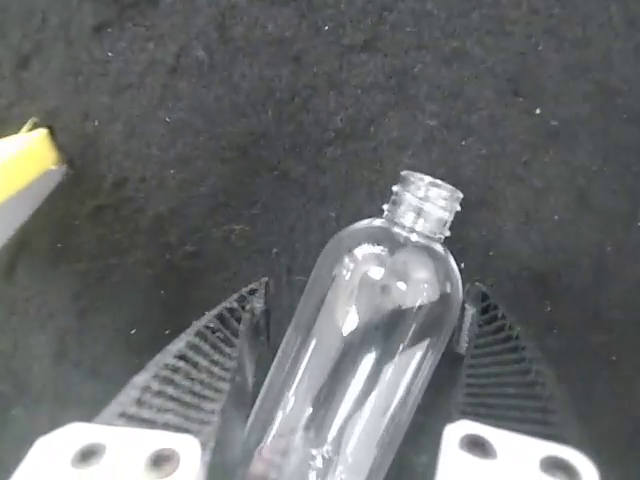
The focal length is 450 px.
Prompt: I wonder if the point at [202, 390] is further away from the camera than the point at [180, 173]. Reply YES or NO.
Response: NO

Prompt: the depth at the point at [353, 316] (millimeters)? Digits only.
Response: 120

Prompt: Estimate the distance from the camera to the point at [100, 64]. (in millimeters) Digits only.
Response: 157

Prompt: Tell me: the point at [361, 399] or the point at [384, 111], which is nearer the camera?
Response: point at [361, 399]

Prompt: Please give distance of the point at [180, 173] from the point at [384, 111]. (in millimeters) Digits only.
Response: 71

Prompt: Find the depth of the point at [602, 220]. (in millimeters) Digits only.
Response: 136

